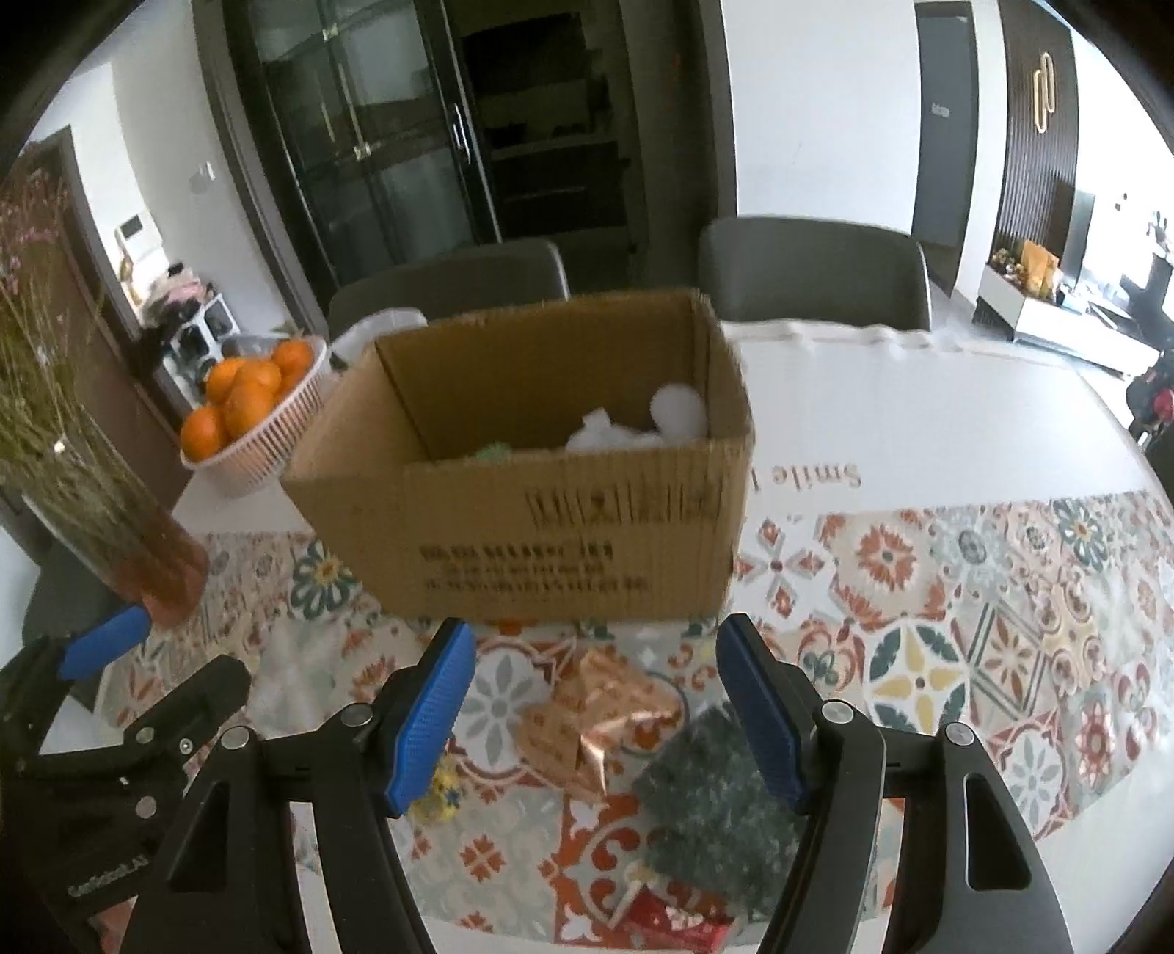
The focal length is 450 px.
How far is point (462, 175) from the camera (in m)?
1.059
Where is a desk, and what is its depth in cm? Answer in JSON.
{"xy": [916, 419], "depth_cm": 36.5}
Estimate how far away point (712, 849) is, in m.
0.172
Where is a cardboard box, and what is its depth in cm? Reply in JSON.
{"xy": [543, 528], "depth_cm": 20.5}
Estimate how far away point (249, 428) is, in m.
0.388
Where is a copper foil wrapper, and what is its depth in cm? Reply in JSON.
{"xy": [595, 723], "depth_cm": 21.7}
